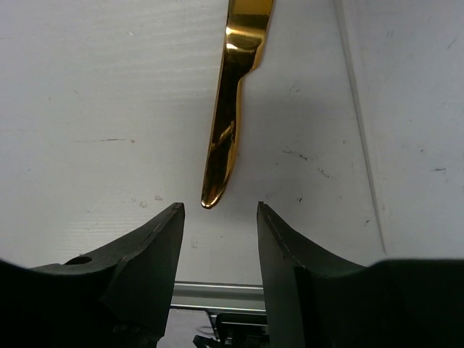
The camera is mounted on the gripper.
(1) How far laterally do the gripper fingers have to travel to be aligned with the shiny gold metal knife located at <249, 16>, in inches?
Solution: 0.5 in right
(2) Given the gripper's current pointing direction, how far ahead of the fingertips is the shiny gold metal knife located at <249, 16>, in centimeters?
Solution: roughly 5.7 cm
